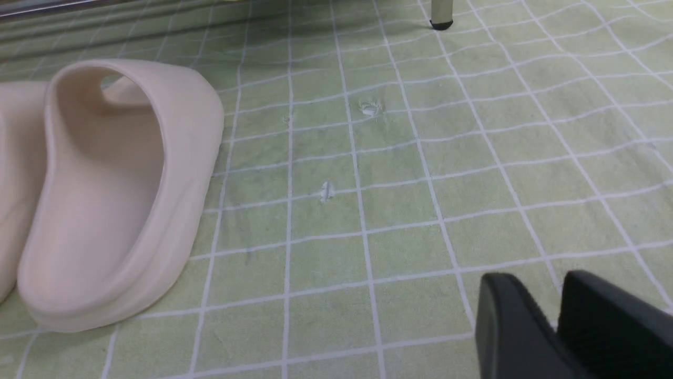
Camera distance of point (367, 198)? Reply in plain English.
13.5 in or so.

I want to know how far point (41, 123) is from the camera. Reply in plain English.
The depth is 13.6 in.

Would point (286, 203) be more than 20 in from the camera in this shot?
No

